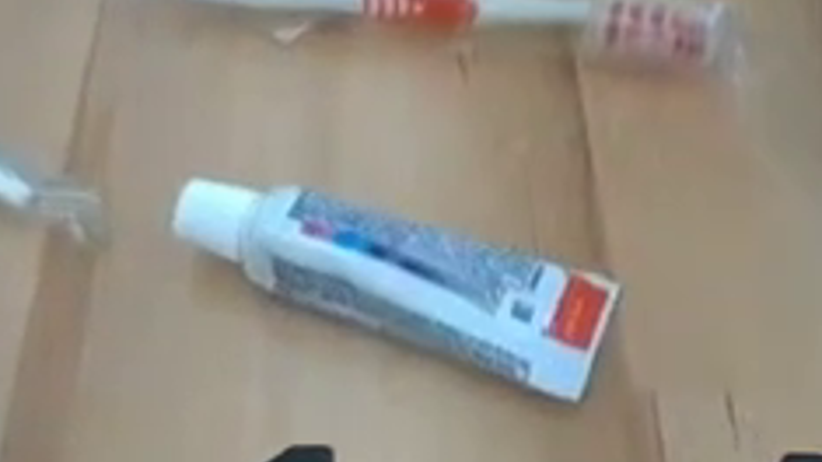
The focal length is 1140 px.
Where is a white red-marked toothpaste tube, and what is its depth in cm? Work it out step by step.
Position in the image: (400, 281)
Edges: (177, 212), (598, 344)
Size in the image = sqrt((598 - 177)^2 + (344 - 212)^2) = 441 px
Physical size: about 10.2 cm
Depth = focal length * physical size / size in the image = 1140 * 10.2 / 441 = 26.4 cm
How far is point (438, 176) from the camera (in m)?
0.29
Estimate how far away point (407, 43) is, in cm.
32.3
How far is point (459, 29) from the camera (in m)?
0.33
